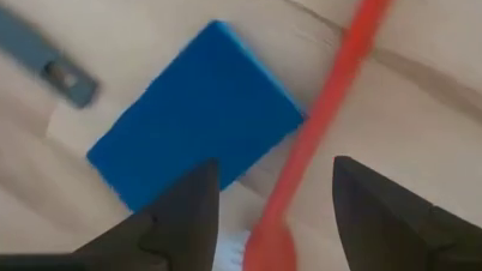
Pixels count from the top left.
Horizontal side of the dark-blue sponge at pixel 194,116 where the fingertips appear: right
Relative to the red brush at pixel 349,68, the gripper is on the left.
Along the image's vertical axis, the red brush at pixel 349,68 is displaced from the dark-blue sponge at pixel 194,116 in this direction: up.
